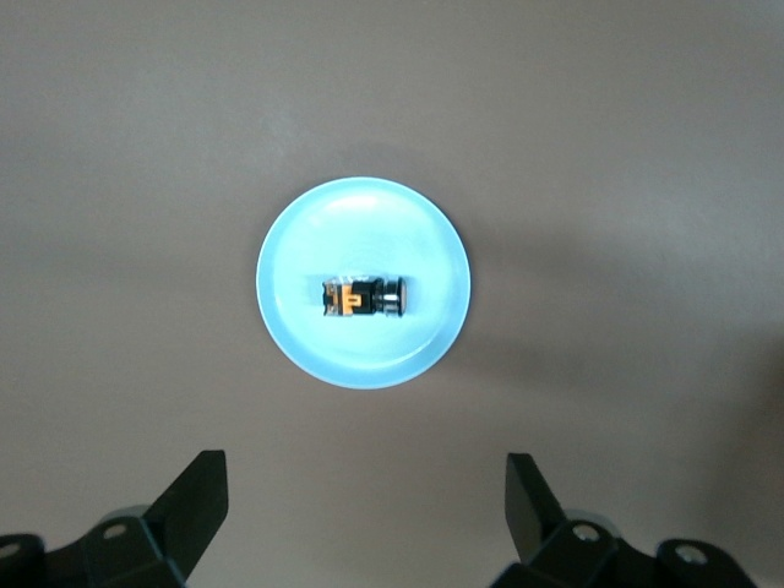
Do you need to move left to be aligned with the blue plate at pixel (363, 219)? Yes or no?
yes

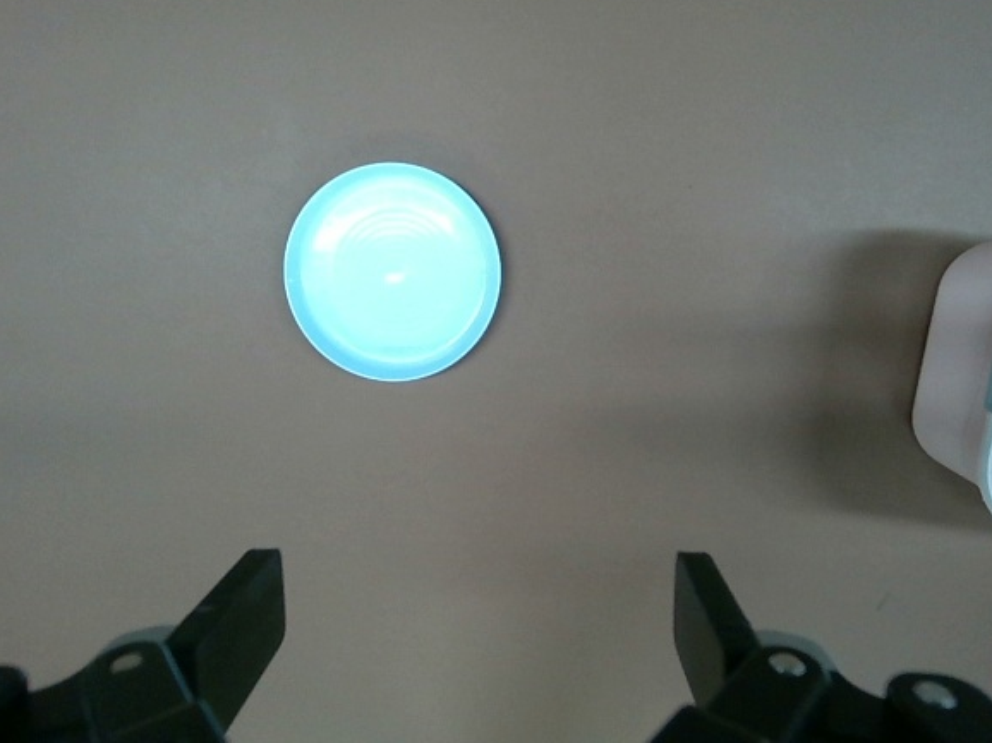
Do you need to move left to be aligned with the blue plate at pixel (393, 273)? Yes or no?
yes

